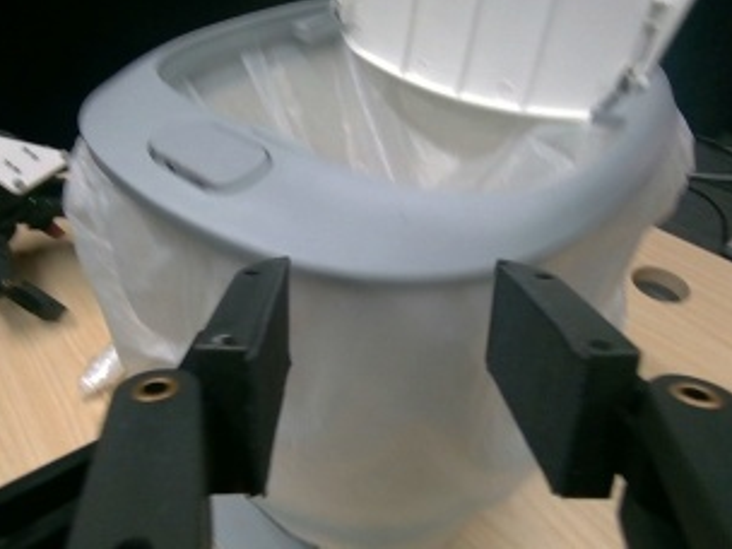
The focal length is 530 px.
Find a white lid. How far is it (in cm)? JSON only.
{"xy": [526, 42], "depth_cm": 22.4}
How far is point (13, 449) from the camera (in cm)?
34.0
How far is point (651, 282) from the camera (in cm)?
47.7
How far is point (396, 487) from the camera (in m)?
0.178
